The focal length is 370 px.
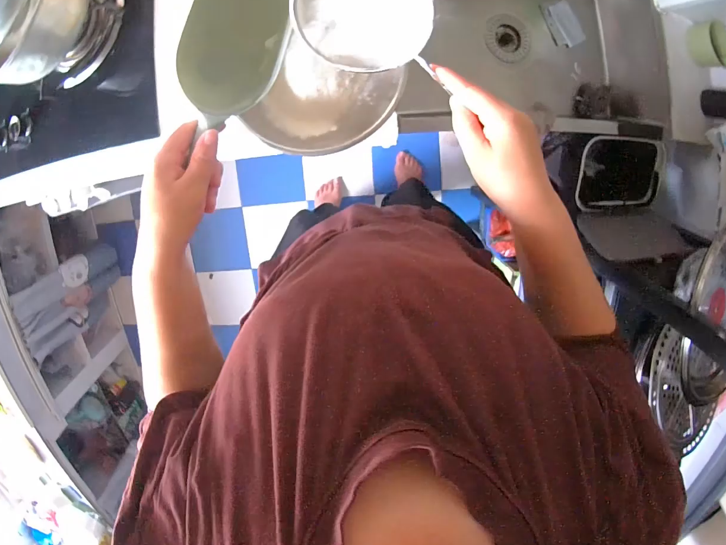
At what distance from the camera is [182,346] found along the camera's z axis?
1.059 ft

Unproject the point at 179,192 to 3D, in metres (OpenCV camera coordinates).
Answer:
(-0.155, -0.066, 0.277)

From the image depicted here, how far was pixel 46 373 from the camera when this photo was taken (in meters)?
0.84

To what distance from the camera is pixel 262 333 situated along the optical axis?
241mm

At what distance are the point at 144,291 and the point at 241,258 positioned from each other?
1114 millimetres

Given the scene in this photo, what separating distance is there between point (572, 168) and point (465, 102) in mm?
467

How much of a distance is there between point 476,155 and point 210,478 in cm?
30.7

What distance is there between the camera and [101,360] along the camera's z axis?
4.162ft

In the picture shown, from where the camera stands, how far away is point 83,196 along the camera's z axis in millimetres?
545

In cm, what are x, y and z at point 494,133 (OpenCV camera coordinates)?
(10.8, -11.0, 26.8)

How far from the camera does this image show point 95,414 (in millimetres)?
1129

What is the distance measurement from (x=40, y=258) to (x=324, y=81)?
1195 millimetres

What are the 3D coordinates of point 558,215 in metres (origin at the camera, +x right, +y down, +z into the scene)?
(0.170, -0.046, 0.283)

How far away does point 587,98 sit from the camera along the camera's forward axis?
2.117 ft

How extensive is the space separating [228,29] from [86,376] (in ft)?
4.90

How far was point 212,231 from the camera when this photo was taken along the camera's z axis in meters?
1.26

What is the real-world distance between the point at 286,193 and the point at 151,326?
3.249 feet

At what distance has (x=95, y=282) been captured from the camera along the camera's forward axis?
1.20 metres
